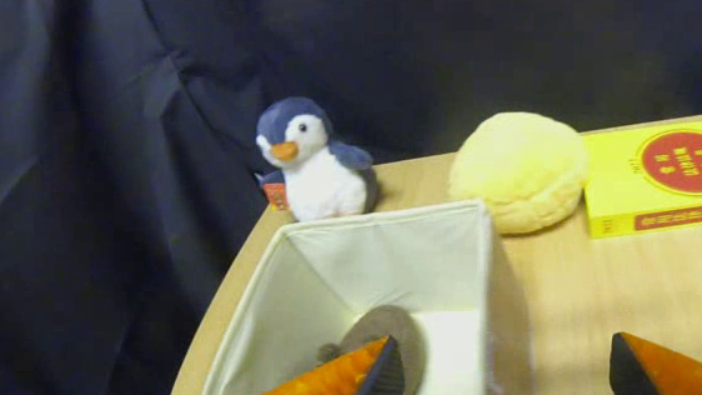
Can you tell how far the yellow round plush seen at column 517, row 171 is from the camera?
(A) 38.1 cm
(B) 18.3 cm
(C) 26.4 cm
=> A
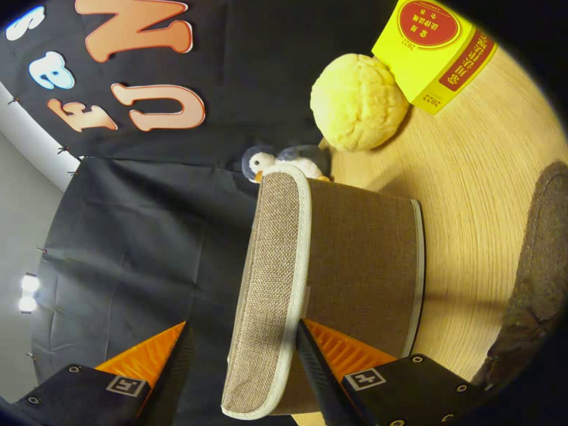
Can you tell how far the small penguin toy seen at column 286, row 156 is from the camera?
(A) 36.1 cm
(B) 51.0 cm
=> B
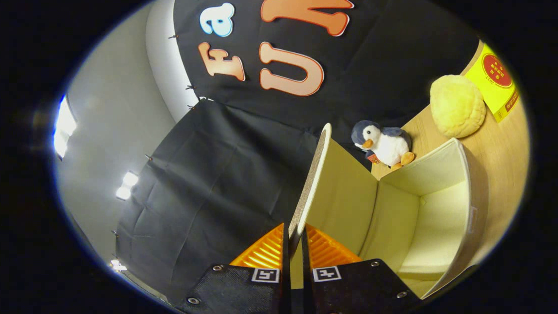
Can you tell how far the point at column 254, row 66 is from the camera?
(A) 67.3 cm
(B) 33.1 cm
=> A
